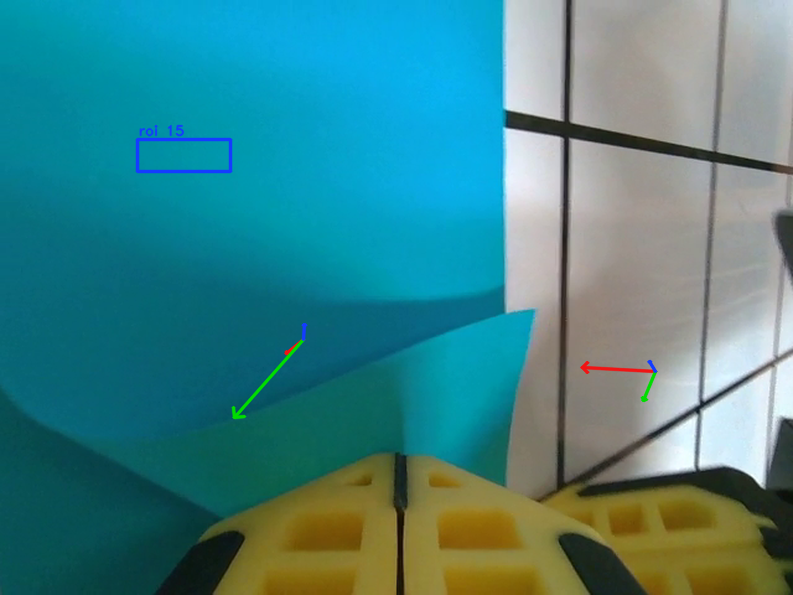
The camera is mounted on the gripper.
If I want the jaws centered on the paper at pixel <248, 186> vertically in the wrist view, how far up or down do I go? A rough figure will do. Estimate: 5 centimetres up.
